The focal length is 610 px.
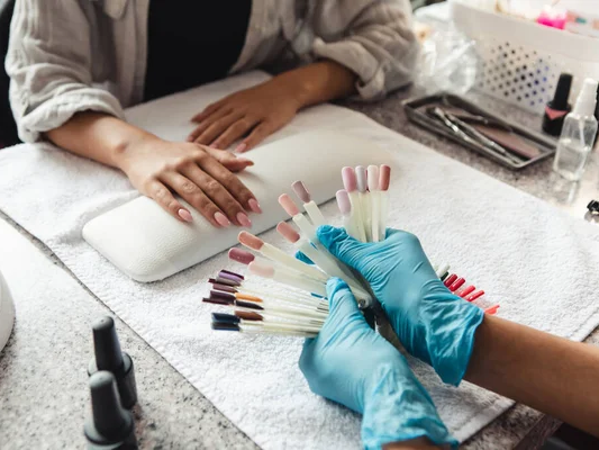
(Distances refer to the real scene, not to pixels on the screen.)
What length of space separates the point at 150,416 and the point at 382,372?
0.22 meters

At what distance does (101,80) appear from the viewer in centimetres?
104

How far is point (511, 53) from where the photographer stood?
3.51 ft

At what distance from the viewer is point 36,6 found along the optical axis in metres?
0.86

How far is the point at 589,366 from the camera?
564 mm

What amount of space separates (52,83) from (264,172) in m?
0.35

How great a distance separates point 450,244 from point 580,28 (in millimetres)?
505

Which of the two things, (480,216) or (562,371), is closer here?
(562,371)

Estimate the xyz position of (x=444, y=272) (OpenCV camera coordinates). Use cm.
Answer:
(16, 5, 68)

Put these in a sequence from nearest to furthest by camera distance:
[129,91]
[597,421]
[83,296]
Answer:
[597,421]
[83,296]
[129,91]

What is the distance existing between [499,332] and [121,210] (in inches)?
17.8

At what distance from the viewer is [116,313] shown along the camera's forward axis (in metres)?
0.65

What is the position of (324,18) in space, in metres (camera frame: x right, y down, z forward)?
(0.05, -0.38, 1.13)

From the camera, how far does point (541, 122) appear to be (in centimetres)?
106

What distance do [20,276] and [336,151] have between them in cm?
44

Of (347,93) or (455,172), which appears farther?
(347,93)

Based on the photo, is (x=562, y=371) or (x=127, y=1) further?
(x=127, y=1)

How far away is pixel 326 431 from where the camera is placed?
0.54 meters

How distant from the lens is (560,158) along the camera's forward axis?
92cm

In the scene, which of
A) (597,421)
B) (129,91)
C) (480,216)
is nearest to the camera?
(597,421)

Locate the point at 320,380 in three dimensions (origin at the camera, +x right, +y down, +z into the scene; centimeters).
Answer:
(2, 14, 55)

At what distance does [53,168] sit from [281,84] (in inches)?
15.5

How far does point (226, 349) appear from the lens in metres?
0.62
